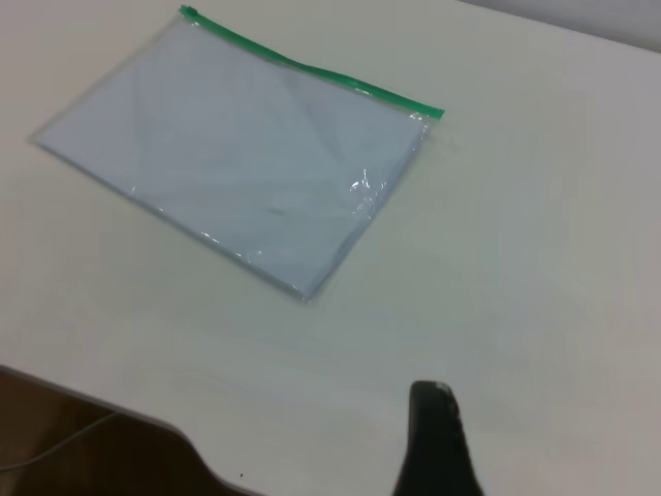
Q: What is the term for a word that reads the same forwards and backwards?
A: A palindrome
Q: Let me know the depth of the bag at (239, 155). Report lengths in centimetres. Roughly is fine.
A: 59
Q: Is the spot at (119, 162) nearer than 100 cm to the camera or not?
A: Yes
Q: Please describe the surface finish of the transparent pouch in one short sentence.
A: The surface is smooth and glossy, with small bright reflections.
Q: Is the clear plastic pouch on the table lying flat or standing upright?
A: Lying flat
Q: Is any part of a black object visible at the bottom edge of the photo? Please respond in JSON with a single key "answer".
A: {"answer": "yes"}
